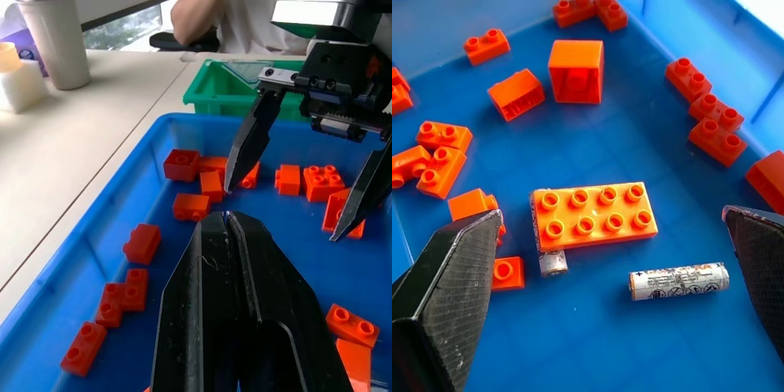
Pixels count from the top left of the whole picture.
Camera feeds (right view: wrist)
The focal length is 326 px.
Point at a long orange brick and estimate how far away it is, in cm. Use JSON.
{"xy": [592, 214], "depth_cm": 16.6}
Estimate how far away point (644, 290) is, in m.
0.152
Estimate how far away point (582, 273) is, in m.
0.169
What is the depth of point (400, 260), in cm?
16.6
